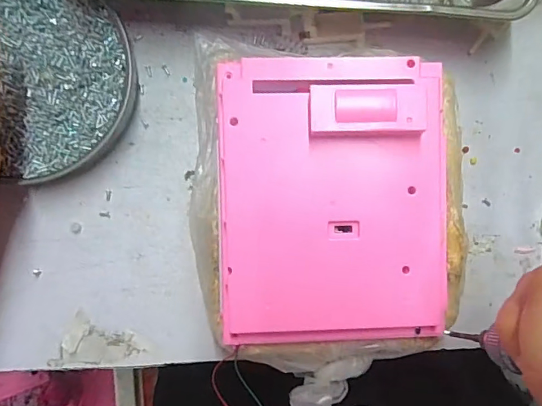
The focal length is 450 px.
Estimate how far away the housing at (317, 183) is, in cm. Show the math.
Endpoints: (331, 57), (331, 340)
Real size ≈ 15.4 cm
Size in pixels = 340 − 57 = 283 px
Distance from the camera = focal length × real size ÷ size in pixels = 450 × 15.4 ÷ 283 = 24.5 cm
